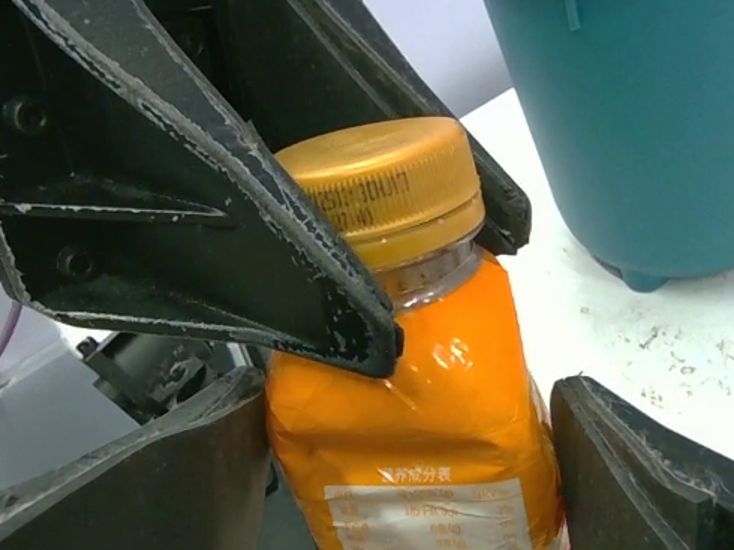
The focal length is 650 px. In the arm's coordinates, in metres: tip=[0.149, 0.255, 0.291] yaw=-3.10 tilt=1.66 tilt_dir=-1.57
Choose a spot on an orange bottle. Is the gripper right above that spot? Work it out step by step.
Orange bottle: pixel (415, 453)
Where the gripper would land: (413, 385)
Offset right in the image ≈ 0.008 m
Offset up in the image ≈ -0.031 m
Image right, in the arm's axes = (cos(yaw), sin(yaw)) = (cos(-3.10), sin(-3.10)) = (-0.999, -0.042)
Image up, in the arm's axes = (-sin(yaw), cos(yaw)) = (0.042, -0.999)
Move = offset right × image right + offset up × image up = 0.008 × (-0.999, -0.042) + (-0.031) × (0.042, -0.999) = (-0.009, 0.031) m
New position = tip + move = (0.149, 0.255) + (-0.009, 0.031) = (0.140, 0.286) m
Length of the move = √((-0.009)² + 0.031²) = 0.032 m
Lined up (within 0.02 m)? 0.032 ≥ 0.02, so no
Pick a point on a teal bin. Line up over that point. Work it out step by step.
Teal bin: pixel (671, 44)
Where the gripper would land: (413, 385)
Offset right in the image ≈ 0.118 m
Offset up in the image ≈ 0.248 m
Image right, in the arm's axes = (cos(yaw), sin(yaw)) = (cos(-3.10), sin(-3.10)) = (-0.999, -0.042)
Image up, in the arm's axes = (-sin(yaw), cos(yaw)) = (0.042, -0.999)
Move = offset right × image right + offset up × image up = 0.118 × (-0.999, -0.042) + 0.248 × (0.042, -0.999) = (-0.107, -0.253) m
New position = tip + move = (0.149, 0.255) + (-0.107, -0.253) = (0.042, 0.002) m
Length of the move = √((-0.107)² + (-0.253)²) = 0.275 m
Lined up already (within 0.02 m)? 0.275 ≥ 0.02, so no
